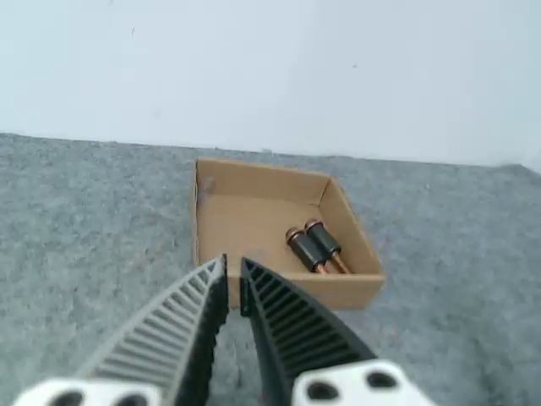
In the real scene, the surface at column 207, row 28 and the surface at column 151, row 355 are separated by 40 cm, point to point.
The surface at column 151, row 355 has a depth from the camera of 8 cm.
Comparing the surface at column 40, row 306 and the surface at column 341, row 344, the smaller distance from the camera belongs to the surface at column 341, row 344.
